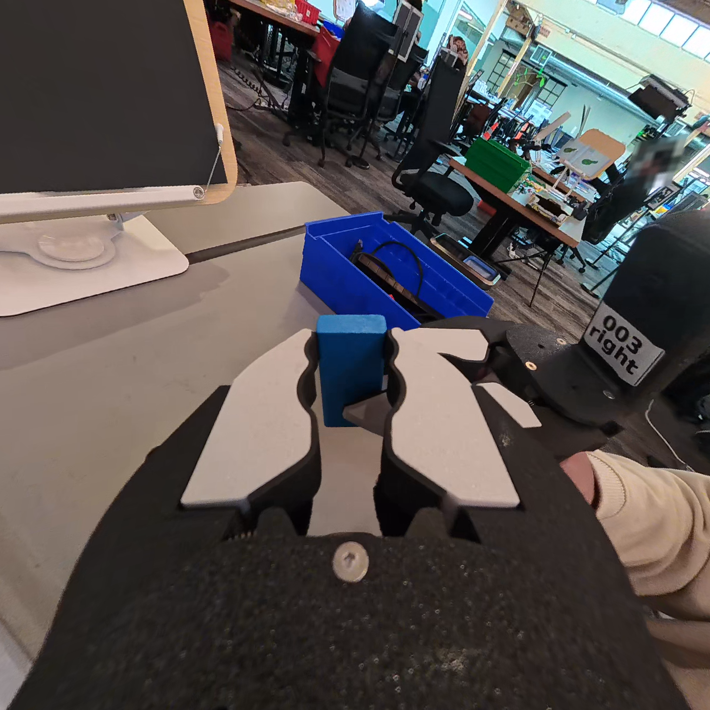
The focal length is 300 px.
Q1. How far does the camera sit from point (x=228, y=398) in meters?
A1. ~0.088m

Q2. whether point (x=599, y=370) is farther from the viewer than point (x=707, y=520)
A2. No

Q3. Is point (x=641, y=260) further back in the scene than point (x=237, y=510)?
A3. Yes

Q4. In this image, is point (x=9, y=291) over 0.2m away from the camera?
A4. Yes

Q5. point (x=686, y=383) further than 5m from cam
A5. No

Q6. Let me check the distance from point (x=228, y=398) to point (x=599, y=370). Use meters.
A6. ~0.198m

